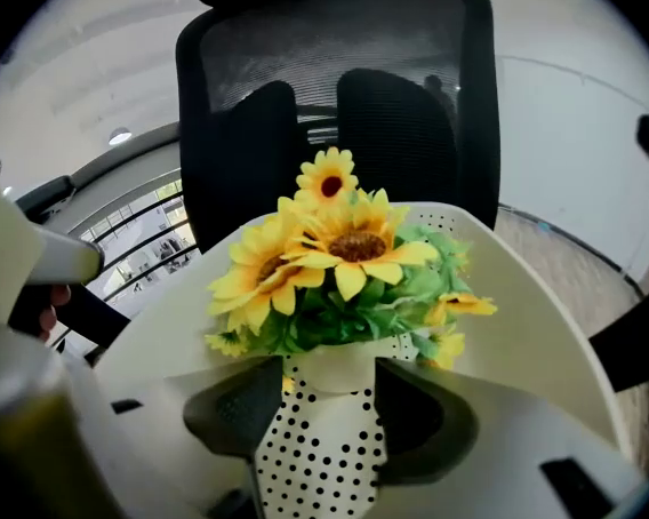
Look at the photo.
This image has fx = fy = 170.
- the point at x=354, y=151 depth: 0.181 m
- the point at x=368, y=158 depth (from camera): 0.180 m
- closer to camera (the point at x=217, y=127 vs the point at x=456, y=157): the point at x=456, y=157
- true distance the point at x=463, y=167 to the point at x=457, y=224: 0.073 m
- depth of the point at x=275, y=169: 0.208 m
